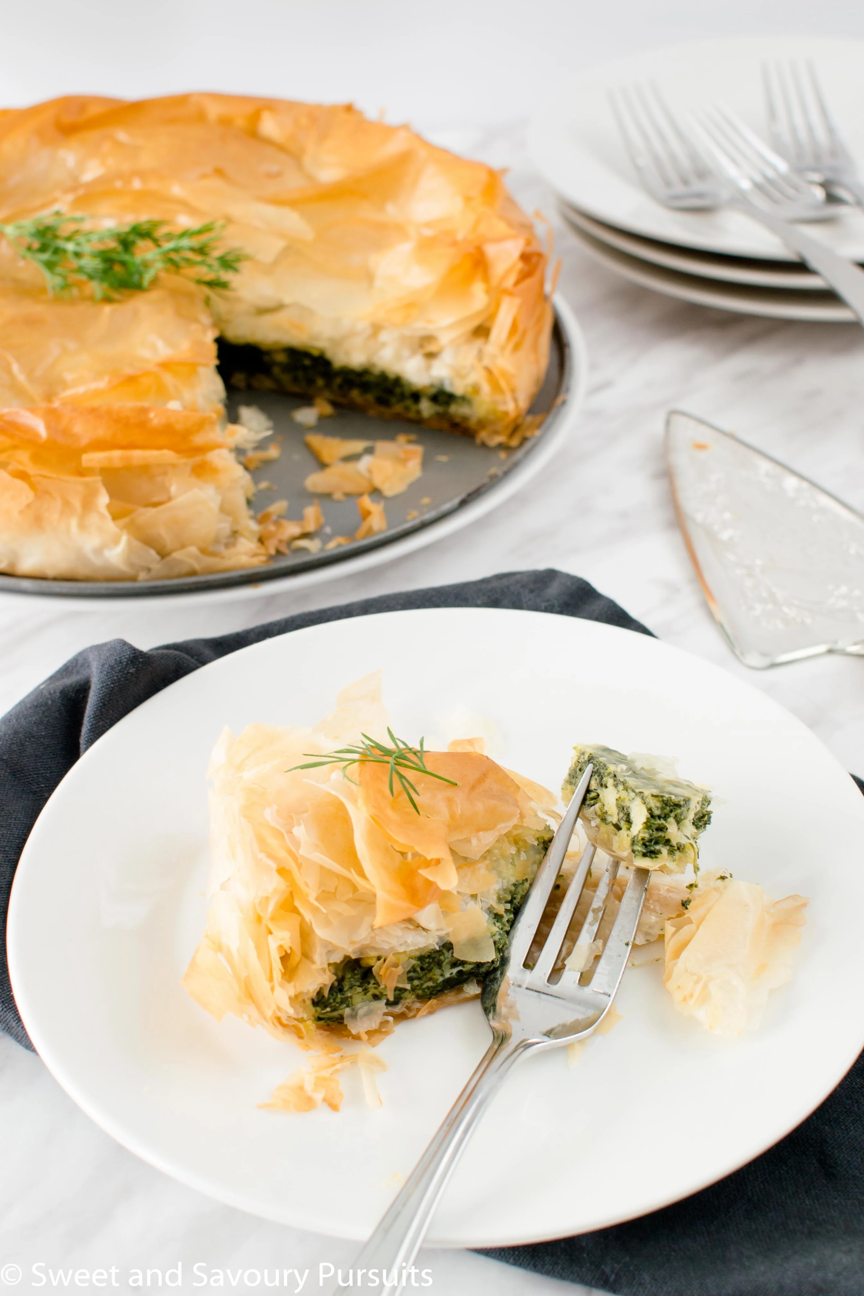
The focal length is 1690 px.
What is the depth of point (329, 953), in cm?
45.4
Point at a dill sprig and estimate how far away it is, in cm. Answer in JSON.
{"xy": [381, 757], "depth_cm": 47.1}
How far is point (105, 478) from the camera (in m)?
0.649
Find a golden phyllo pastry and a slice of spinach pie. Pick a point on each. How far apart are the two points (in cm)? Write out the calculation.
Golden phyllo pastry: at (358, 876), depth: about 45.6 cm
Slice of spinach pie: at (640, 807), depth: about 46.6 cm
Offset across the image: about 7.9 cm
Depth offset = 46.6 - 45.6 = 1.0 cm
Straight-line distance = sqrt(offset across the image^2 + depth offset^2) = sqrt(7.9^2 + 1.0^2) = 8.0 cm
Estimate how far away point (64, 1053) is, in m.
0.432
